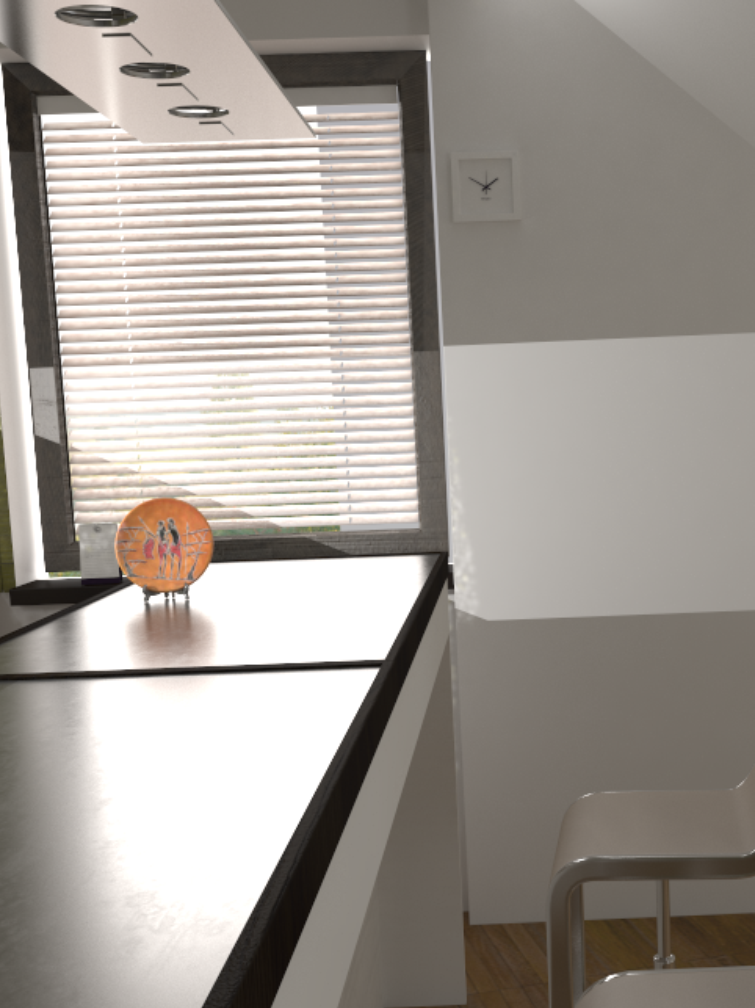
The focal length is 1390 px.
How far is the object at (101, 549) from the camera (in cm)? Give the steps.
Edges: (96, 522), (100, 581)
Physical size ~ 16.9 cm
Size in the image = sqrt((100 - 96)**2 + (581 - 522)**2) = 59 px
Depth = focal length * physical size / size in the image = 1390 * 16.9 / 59 = 398.2 cm
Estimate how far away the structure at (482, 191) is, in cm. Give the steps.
Edges: (451, 187), (520, 187)
Physical size ~ 18.4 cm
Size in the image = 520 - 451 = 69 px
Depth = focal length * physical size / size in the image = 1390 * 18.4 / 69 = 370.7 cm
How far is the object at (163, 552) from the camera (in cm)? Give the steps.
Edges: (114, 546), (213, 546)
Physical size ~ 18.8 cm
Size in the image = 213 - 114 = 99 px
Depth = focal length * physical size / size in the image = 1390 * 18.8 / 99 = 264.0 cm
